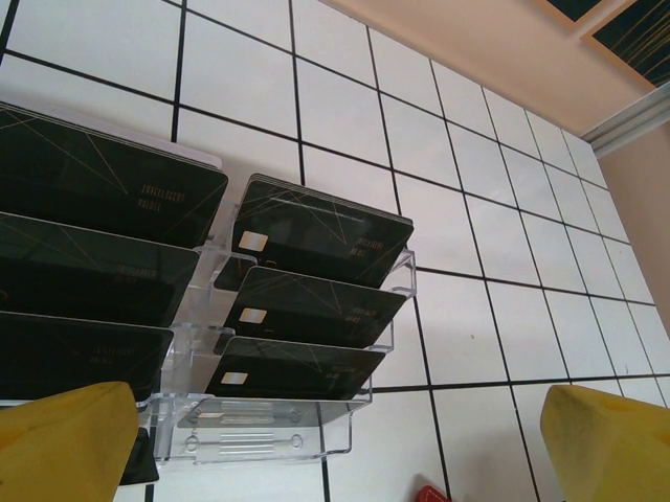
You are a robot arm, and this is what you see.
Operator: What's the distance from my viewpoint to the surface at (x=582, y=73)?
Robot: 62.9 cm.
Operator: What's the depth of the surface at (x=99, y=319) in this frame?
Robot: 16.6 cm.
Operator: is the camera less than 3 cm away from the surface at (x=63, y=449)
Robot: No.
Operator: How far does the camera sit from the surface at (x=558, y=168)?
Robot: 61.5 cm.
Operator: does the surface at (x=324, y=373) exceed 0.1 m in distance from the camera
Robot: Yes.
